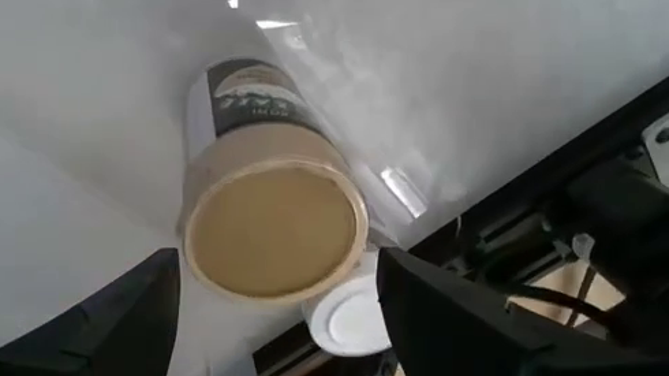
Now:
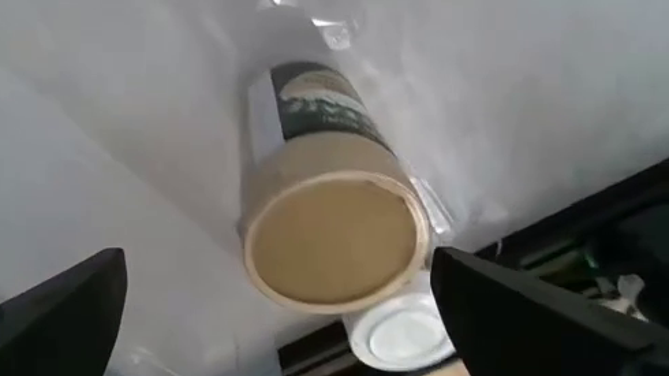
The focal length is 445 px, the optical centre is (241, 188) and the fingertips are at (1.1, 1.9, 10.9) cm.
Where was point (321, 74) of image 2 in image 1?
[254, 69]
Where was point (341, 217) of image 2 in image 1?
[277, 207]
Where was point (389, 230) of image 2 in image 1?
[328, 214]
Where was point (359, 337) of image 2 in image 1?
[318, 324]
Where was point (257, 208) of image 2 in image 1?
[191, 207]
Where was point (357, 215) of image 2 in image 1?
[292, 203]
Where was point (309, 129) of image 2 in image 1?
[239, 123]
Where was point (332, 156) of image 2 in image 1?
[260, 147]
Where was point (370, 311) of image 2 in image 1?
[325, 297]
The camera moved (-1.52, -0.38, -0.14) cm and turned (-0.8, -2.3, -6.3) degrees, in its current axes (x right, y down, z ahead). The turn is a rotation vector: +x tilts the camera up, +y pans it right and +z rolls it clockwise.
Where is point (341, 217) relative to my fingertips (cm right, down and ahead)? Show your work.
Same point in image 1: (277, 207)
Lens distortion: small
Corrected for the turn = (277, 207) rotated by (0.8, 2.3, 6.3) degrees = (293, 206)
Parallax in x = 293 - 341 = -48 px
Pixels from centre = 293 - 241 = 52 px
Depth = (focal length * move right - pixels from centre * move ahead) / parallax = (445 * (-1.52) - 52 * (-0.14)) / (-48) = (-676.4 - (-7.28)) / (-48) = -669.12 / (-48) = 13.9 cm
Right of the camera = (x - centre x) * depth / focal length = (341 - 241) * 13.9 / 445 = 3.1 cm
Down from the camera = (y - centre y) * depth / focal length = (217 - 188) * 13.9 / 445 = 0.9 cm
Offset = (right, down, depth) - fingertips = (3.1, 0.9, 13.9) - (1.1, 1.9, 10.9) = (2.0, -1.0, 3.0) cm
Is that point where the fingertips would close? no
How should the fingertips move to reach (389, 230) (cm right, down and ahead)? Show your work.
Same point in image 1: (328, 214)
Lens distortion: small
Corrected for the turn = (328, 214) rotated by (0.8, 2.3, 6.3) degrees = (344, 218)
Parallax in x = 344 - 389 = -45 px
Pixels from centre = 344 - 241 = 103 px
Depth = (focal length * move right - pixels from centre * move ahead) / parallax = (445 * (-1.52) - 103 * (-0.14)) / (-45) = (-676.4 - (-14.42)) / (-45) = -661.98 / (-45) = 14.7 cm
Right of the camera = (x - centre x) * depth / focal length = (389 - 241) * 14.7 / 445 = 4.9 cm
Down from the camera = (y - centre y) * depth / focal length = (230 - 188) * 14.7 / 445 = 1.4 cm
Offset = (right, down, depth) - fingertips = (4.9, 1.4, 14.7) - (1.1, 1.9, 10.9) = (3.8, -0.5, 3.8) cm
Is that point where the fingertips would close? no
